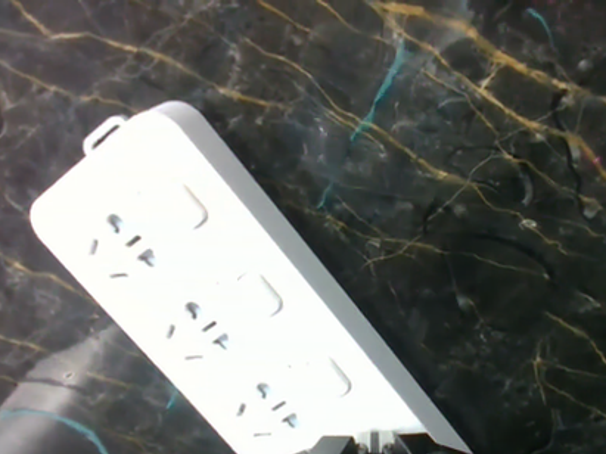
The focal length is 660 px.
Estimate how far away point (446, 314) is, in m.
0.272
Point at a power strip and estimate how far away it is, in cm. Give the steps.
Pixel: (158, 221)
Edge pixels: (172, 381), (317, 260)
Size in the image = √((317 − 172)² + (381 − 260)²) = 189 px
Real size ≈ 7.5 cm
Depth = focal length × real size / size in the image = 660 × 7.5 / 189 = 26.2 cm
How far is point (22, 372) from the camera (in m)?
0.309
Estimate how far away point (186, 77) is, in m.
0.250
